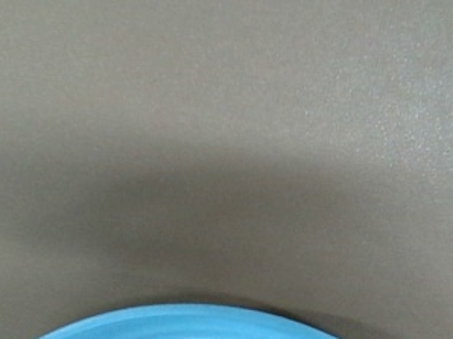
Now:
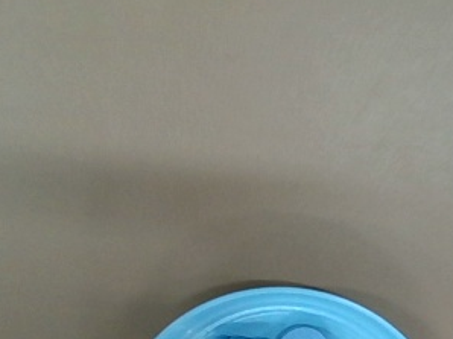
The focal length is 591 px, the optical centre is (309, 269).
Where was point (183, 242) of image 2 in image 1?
[59, 211]
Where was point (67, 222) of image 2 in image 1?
out of view
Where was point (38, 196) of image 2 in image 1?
out of view
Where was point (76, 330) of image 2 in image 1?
out of view
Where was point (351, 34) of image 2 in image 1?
out of view
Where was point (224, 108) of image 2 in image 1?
out of view
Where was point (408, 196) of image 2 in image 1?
out of view
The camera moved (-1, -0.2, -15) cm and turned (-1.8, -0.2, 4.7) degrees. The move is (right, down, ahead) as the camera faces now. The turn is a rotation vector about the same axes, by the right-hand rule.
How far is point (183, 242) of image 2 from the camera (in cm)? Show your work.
Same point in image 1: (59, 211)
Lens distortion: small
Without the rotation = (59, 211) rotated by (1.8, 0.2, -4.7) degrees = (56, 213)
Shift in x = 56 − 183 = -127 px
Pixels from centre = 56 − 309 = -253 px
Depth = (focal length × move right − pixels from centre × move ahead) / shift = (591 × (-1) − (-253) × (-15)) / (-127) = (-591 − 3795) / (-127) = -4386 / (-127) = 34.5 cm
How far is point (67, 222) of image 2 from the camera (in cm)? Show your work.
Same point in image 1: out of view, so can't triangulate
Estimated depth ≈ 34.3 cm
